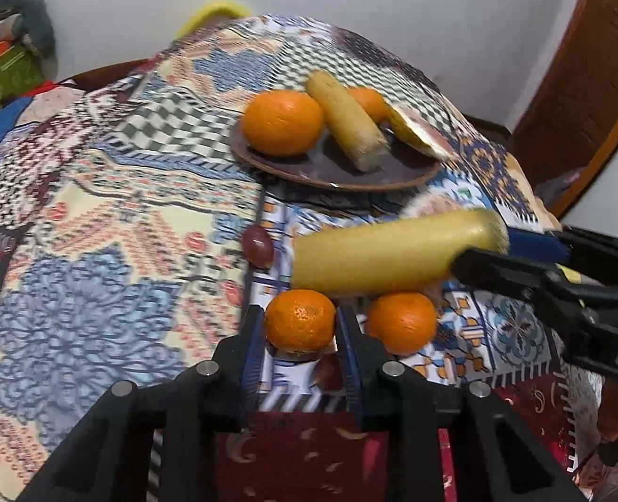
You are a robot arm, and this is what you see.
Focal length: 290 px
Operator: whether the spot at pixel (x=288, y=65) is farther from the viewer than the brown plate at (x=338, y=173)
Reply YES or NO.
Robot: YES
Operator: Is the patterned tabletop at (x=113, y=228) less than 0.079 m out from the lens? Reply YES or NO.
Robot: NO
Operator: Give an estimate of the distance between the brown plate at (x=338, y=173) and the small orange at (x=300, y=321). A rough figure will do.
Robot: Roughly 0.14 m.
Operator: Tell me whether the small orange at (x=300, y=321) is closer to the camera than the spot at pixel (x=72, y=156). Reply YES or NO.
Robot: YES
Operator: What distance separates the spot at pixel (x=230, y=75) from the camera? A rough figure will do.
Robot: It's about 0.33 m away.
Operator: distance from the spot at pixel (x=337, y=289) to the patterned tabletop at (x=113, y=228)? A rough figure will do.
Robot: Roughly 0.14 m.
Operator: Compare the depth of the spot at pixel (x=337, y=289) and the spot at pixel (x=354, y=326). Which is farther?
Robot: The spot at pixel (x=337, y=289) is the farther one.
